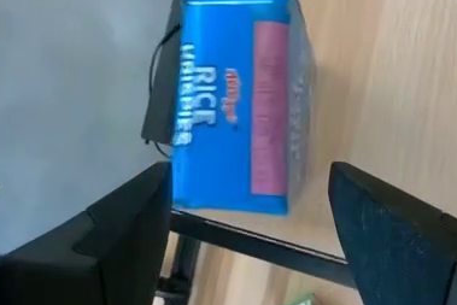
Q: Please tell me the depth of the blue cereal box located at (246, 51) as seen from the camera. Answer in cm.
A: 12.0cm.
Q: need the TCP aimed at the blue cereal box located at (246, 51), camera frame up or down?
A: Up.
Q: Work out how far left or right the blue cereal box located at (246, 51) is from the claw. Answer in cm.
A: I'd say 0.2cm left.
